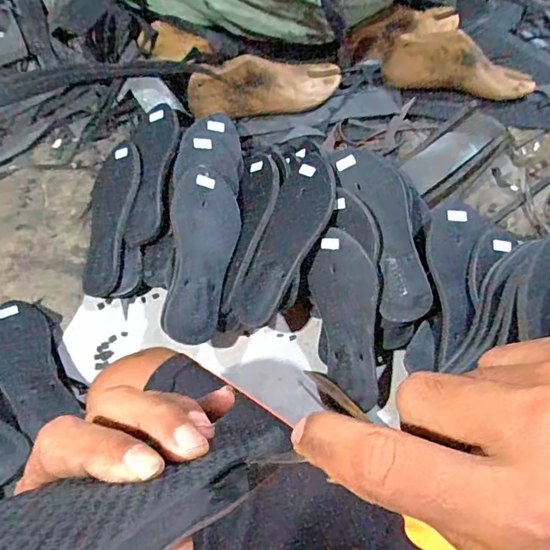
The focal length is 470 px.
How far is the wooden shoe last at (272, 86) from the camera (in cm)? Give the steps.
Edges: (187, 87), (338, 86)
Actual size ≈ 23.8 cm
Size in pixels = √((338 − 187)² + (87 − 86)²) = 151 px
Depth = focal length × actual size / size in pixels = 470 × 23.8 / 151 = 74.1 cm
